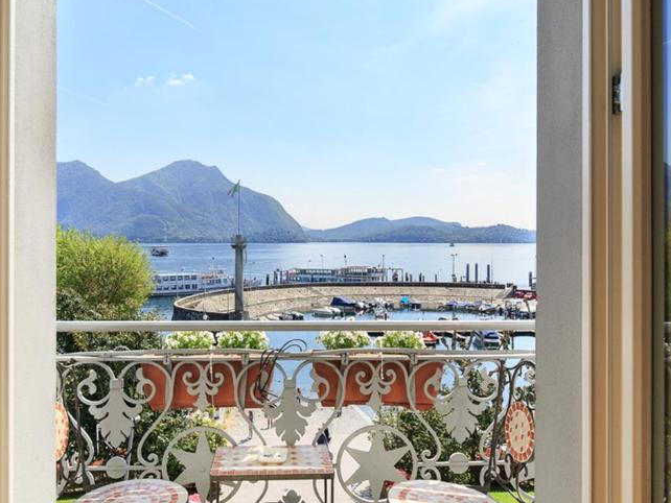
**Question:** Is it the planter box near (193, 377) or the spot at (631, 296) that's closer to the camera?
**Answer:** spot at (631, 296)

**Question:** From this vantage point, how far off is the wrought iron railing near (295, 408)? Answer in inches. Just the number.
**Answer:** 142.0

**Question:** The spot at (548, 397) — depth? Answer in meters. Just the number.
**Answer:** 2.727

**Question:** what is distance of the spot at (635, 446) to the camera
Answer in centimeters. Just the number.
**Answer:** 223.0

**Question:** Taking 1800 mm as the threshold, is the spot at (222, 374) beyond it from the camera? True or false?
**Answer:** true

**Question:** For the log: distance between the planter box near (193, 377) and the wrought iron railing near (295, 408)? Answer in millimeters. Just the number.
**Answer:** 655

